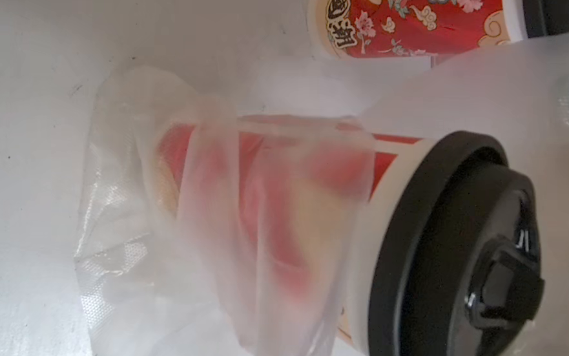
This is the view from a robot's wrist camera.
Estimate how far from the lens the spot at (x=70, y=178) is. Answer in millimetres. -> The spot at (x=70, y=178) sits about 228 millimetres away.
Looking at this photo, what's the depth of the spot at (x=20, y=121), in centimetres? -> About 20.8 centimetres from the camera.
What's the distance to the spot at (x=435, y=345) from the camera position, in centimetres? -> Around 14.4 centimetres.
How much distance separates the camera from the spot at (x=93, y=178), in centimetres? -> The spot at (x=93, y=178) sits about 23.7 centimetres away.
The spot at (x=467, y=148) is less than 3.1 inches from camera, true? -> no
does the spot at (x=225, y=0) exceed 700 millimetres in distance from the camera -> no
